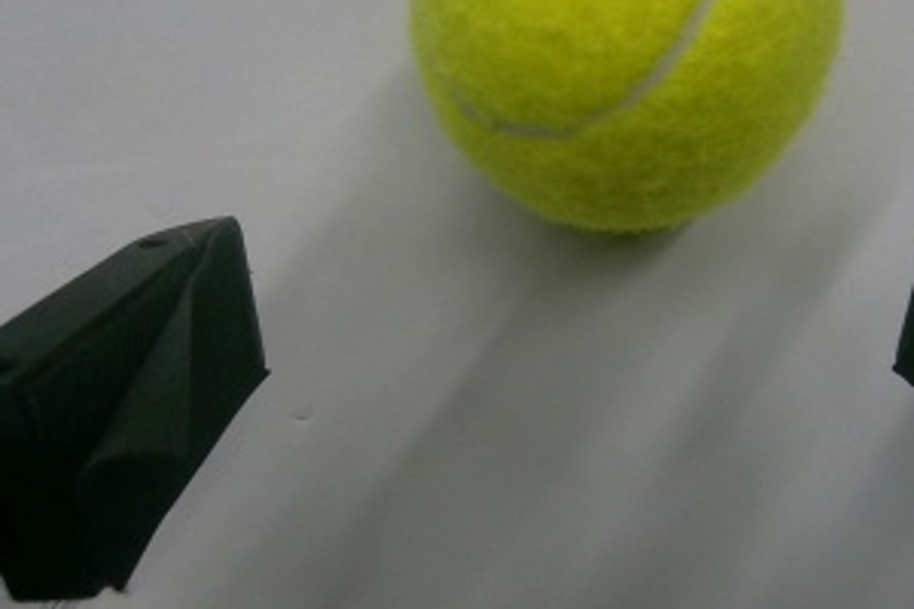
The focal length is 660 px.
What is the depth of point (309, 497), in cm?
12.1
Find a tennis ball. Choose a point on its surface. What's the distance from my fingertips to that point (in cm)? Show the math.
Where the fingertips would meet: at (580, 255), depth ≈ 10.8 cm
Tennis ball: at (626, 38), depth ≈ 7.9 cm
Forward = object depth − fingertip depth = 7.9 − 10.8 = -2.9 cm
Right of the fingertips ≈ 0.4 cm
Down from the fingertips ≈ -2.5 cm
Total distance = √(forward² + right² + down²) = √((-2.9)² + 0.4² + (-2.5)²) = 3.8 cm
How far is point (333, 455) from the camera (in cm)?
12.3
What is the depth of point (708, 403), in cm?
12.1
